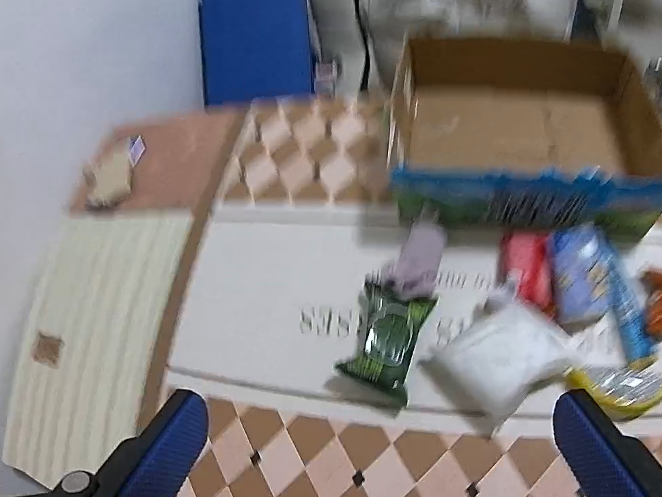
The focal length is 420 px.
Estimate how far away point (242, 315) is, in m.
0.50
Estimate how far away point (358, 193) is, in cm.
55.1
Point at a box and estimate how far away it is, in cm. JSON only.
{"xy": [506, 132], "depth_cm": 55.2}
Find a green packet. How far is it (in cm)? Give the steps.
Pixel: (393, 320)
Opposite edges: (370, 385), (396, 296)
Span in pixels = √((396 - 370)² + (385 - 296)²) = 93 px
True span ≈ 10.0 cm
Depth = focal length · true span / span in pixels = 420 · 10.0 / 93 = 45.2 cm
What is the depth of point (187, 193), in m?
0.60
